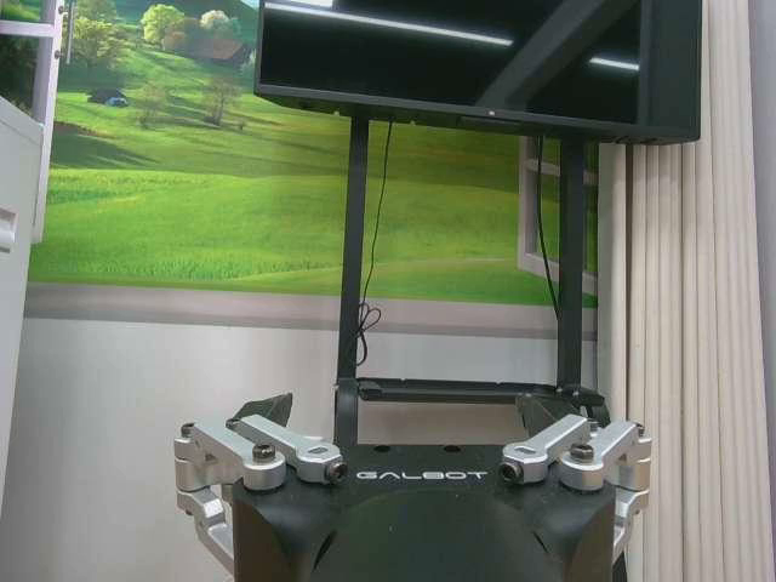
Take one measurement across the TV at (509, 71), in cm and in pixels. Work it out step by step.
Physical size ≈ 94.7 cm
Opposite edges: (257, 71), (700, 71)
Apparent size = 700 − 257 = 443 px
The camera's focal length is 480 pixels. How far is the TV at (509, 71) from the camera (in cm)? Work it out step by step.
Depth = focal length × physical size ÷ apparent size = 480 × 94.7 ÷ 443 = 102.6 cm
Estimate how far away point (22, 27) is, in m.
1.14
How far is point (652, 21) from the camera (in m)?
1.03
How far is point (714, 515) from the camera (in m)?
1.05
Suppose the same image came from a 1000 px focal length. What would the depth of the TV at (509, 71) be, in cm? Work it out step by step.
Depth = focal length × physical size ÷ apparent size = 1000 × 94.7 ÷ 443 = 213.8 cm
